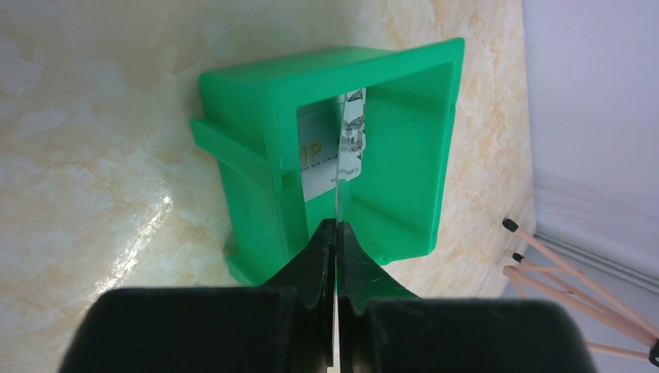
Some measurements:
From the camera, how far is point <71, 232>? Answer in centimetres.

Close to 14.7 centimeters.

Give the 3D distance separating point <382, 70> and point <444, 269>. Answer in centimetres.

Roughly 44.2 centimeters.

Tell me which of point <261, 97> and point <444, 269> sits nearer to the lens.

Point <261, 97> is closer to the camera.

